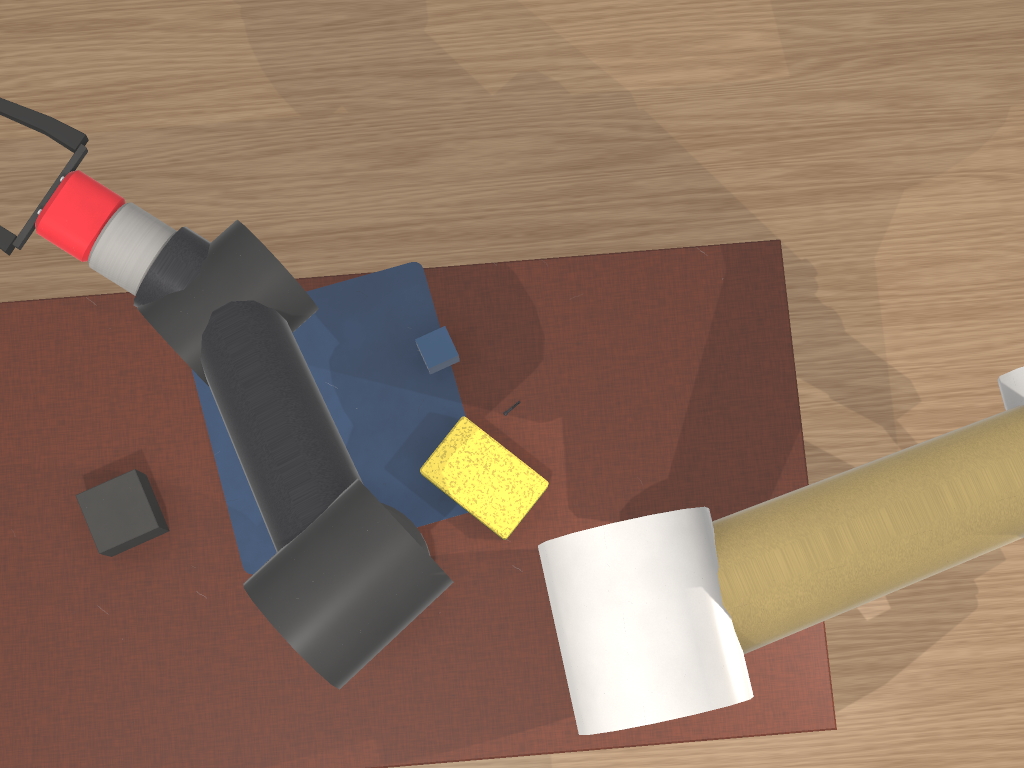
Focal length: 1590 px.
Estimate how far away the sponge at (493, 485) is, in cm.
160.4
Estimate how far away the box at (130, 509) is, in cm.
152.5
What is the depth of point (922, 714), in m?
2.196
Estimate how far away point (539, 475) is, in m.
1.596
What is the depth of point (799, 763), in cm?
218.5
